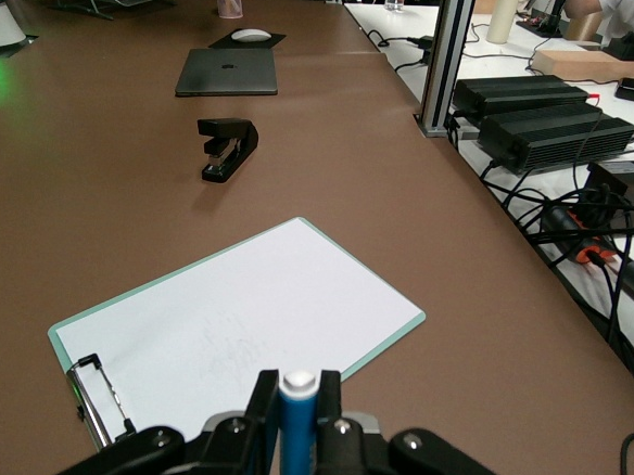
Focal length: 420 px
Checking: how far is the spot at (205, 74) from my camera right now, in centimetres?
96.8cm
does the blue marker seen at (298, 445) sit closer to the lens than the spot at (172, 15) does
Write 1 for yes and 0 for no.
1
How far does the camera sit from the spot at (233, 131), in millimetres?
631mm
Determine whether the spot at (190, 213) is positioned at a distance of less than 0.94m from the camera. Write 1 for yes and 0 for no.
1
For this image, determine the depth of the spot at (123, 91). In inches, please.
35.2in
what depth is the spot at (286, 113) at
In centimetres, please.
83.4cm
